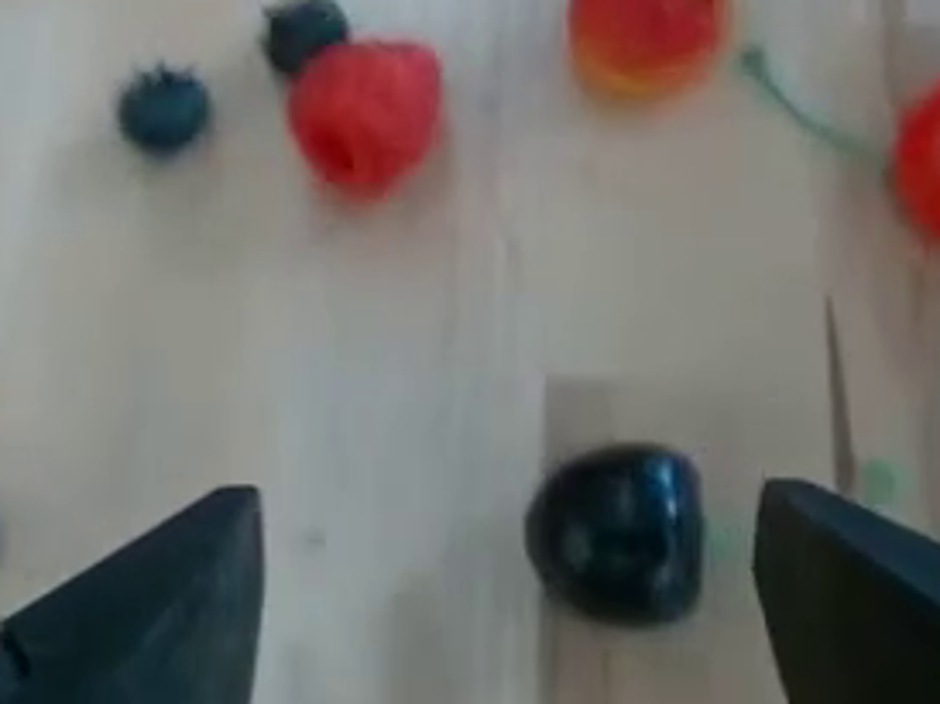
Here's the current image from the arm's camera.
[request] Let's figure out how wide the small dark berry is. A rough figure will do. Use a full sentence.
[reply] Measured across, the small dark berry comes to 24 millimeters.
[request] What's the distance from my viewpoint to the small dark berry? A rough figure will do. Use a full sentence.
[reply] Along the camera's viewing axis, the small dark berry is 149 millimeters out.
